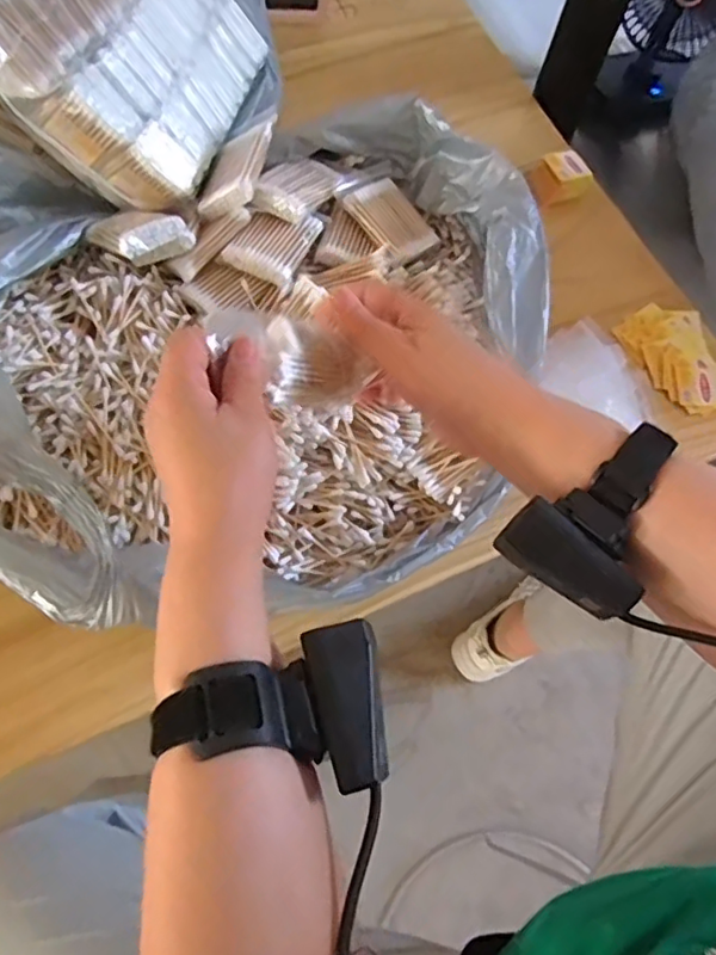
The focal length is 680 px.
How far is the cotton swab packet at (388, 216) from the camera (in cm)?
56.8
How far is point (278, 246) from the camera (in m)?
0.537
